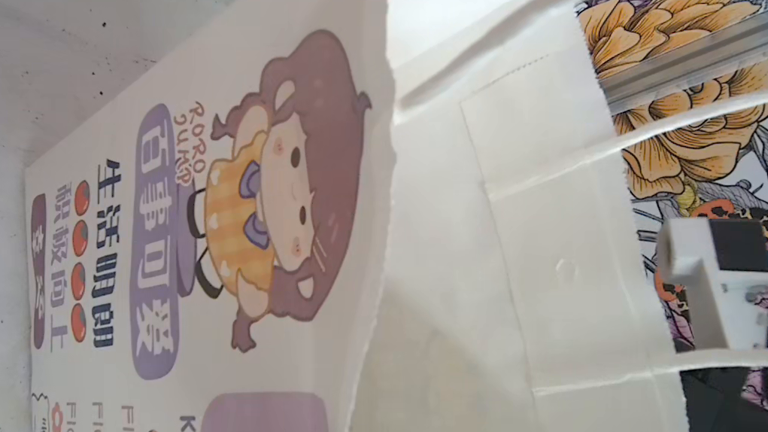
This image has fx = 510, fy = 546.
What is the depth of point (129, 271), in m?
0.181
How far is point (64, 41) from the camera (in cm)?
33.4
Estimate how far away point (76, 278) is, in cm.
22.1
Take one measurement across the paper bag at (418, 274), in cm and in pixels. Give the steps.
True span ~ 28.8 cm
Edge pixels: (30, 282), (642, 270)
Span in the image = sqrt((642 - 30)**2 + (282 - 270)**2) = 612 px
